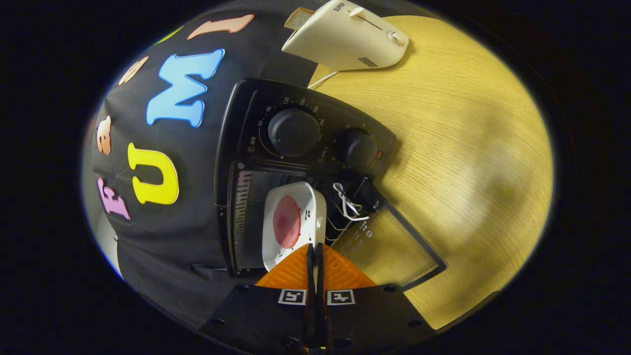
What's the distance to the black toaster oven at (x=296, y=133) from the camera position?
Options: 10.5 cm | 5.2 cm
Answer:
10.5 cm
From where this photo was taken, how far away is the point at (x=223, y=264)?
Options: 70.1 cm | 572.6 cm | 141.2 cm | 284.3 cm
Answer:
70.1 cm
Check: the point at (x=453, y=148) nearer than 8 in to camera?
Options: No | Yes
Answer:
Yes
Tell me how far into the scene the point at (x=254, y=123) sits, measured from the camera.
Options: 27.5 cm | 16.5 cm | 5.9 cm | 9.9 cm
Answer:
9.9 cm
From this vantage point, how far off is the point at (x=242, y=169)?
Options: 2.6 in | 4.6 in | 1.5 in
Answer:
4.6 in
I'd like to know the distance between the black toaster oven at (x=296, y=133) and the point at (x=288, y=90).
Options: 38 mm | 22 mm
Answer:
38 mm
